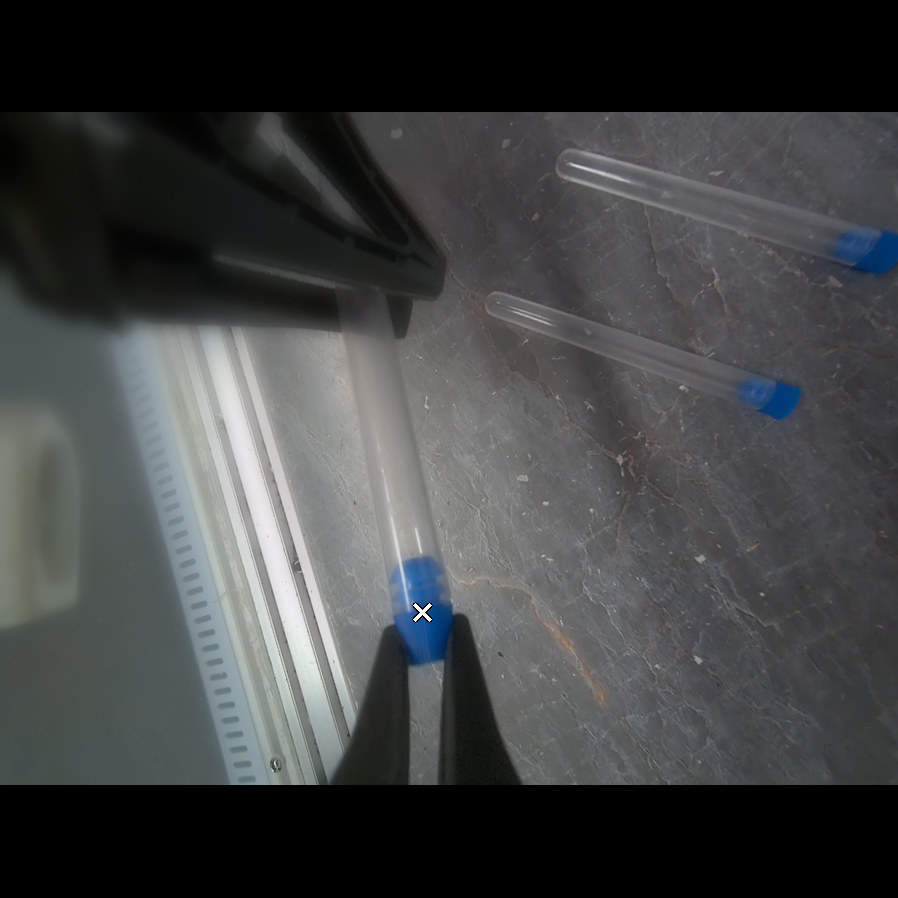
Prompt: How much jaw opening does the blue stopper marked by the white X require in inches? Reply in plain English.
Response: Probably around 0.5 inches.

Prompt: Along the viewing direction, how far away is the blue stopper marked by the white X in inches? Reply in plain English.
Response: 3.3 inches from the camera.

